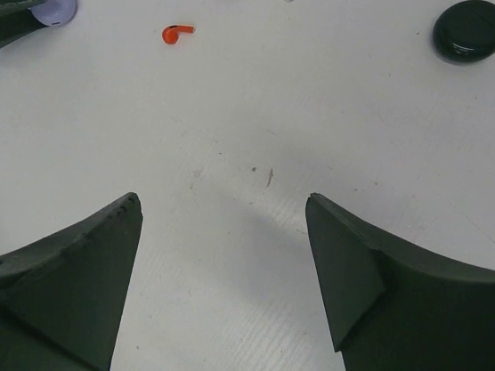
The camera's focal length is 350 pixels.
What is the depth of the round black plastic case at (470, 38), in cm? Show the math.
Real span ≈ 4.9 cm
Edge pixels: (470, 0), (470, 62)
Apparent span = 62 - 0 = 62 px
Distance from the camera = focal length * real span / apparent span = 350 * 4.9 / 62 = 27.7 cm
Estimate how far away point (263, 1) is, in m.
0.34
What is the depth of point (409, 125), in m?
0.28
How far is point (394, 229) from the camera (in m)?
0.27
